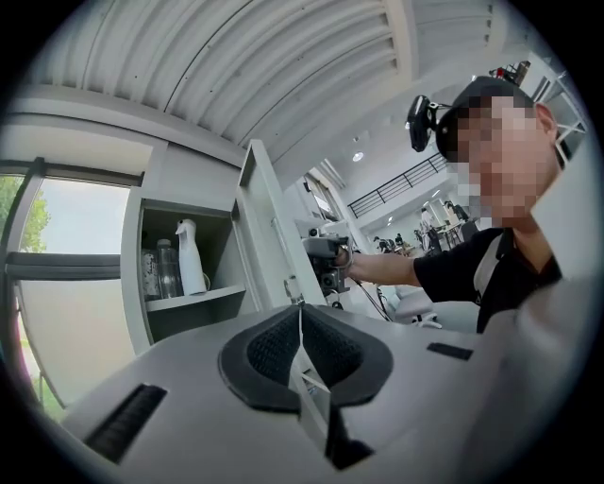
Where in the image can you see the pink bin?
No pink bin in view.
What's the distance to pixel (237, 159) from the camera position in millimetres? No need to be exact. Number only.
1164
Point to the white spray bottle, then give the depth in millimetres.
(190, 257), 297 millimeters
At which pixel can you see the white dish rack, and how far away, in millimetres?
Not visible.
